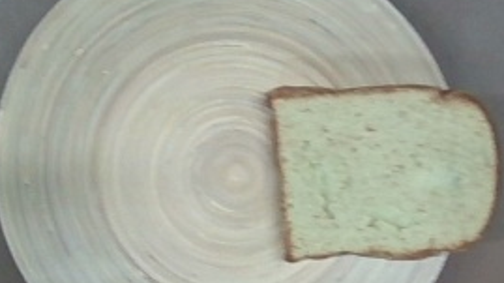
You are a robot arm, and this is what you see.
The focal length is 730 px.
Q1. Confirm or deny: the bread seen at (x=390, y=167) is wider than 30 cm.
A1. No.

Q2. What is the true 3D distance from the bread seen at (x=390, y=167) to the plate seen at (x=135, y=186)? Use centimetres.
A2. 17.5 cm.

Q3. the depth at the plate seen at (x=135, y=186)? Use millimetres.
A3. 500 mm.

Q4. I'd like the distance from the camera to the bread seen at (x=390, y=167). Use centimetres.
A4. 46.3 cm.

